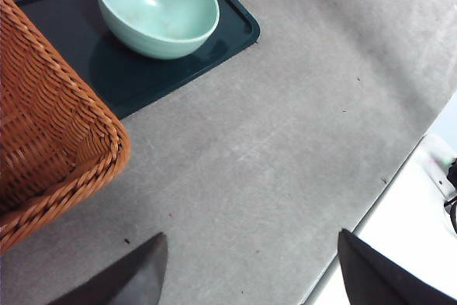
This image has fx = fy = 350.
For a straight-on approach to the dark rectangular tray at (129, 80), shift the end effector 130 mm left and 17 mm up.
The lateral move that lines the hand up with the basket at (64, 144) is 161 mm left.
Measured from the camera, the basket is 300 mm away.
